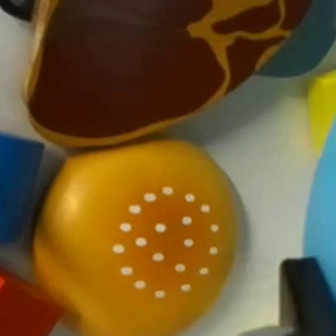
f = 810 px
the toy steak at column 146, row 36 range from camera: 0.235 m.
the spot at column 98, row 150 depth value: 0.247 m.
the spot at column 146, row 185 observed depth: 0.246 m.
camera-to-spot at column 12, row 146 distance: 0.230 m.
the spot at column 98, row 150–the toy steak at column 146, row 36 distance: 0.038 m.
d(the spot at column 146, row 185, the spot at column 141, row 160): 0.008 m.
